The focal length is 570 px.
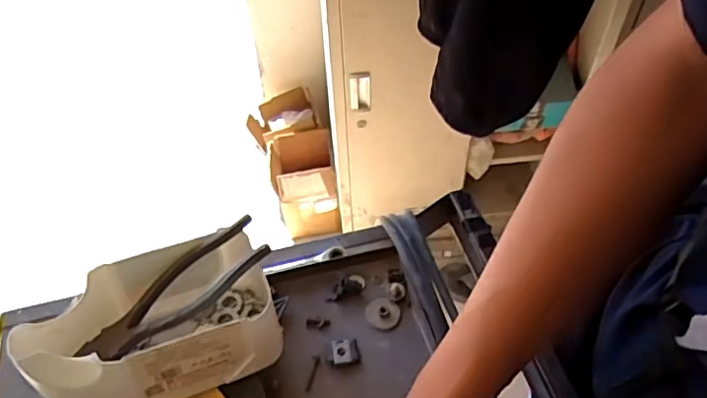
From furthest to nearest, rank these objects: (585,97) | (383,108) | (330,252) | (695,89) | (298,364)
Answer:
(383,108)
(330,252)
(298,364)
(585,97)
(695,89)

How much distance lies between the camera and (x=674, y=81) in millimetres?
287

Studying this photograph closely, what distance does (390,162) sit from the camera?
141.7 centimetres

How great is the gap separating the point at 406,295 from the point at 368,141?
2.770 ft

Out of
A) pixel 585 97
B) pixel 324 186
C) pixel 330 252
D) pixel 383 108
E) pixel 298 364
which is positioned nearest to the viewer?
pixel 585 97

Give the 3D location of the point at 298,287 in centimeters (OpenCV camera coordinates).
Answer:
(-5.2, 8.4, 54.7)

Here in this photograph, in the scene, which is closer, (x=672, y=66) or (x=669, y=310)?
(x=672, y=66)

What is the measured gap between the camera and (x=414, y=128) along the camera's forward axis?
1.333 metres

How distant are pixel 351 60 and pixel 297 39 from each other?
2.024 ft

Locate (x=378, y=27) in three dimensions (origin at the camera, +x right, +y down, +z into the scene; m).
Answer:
(0.048, -0.327, 1.091)

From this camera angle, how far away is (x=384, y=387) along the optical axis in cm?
47.7

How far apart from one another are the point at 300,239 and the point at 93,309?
1284 millimetres

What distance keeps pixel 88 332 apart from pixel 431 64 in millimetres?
917

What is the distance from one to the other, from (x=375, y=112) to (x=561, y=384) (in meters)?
0.902

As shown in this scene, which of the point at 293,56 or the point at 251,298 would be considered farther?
the point at 293,56

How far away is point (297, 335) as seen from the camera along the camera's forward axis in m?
0.507

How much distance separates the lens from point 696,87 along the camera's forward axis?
0.926ft

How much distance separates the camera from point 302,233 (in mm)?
1674

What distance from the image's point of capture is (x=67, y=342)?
43.1 centimetres

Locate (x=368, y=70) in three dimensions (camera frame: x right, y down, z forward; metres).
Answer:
(0.031, -0.264, 1.175)

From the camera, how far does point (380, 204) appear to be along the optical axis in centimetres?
154.1

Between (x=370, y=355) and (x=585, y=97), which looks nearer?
(x=585, y=97)

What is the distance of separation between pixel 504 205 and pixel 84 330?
1.325 meters
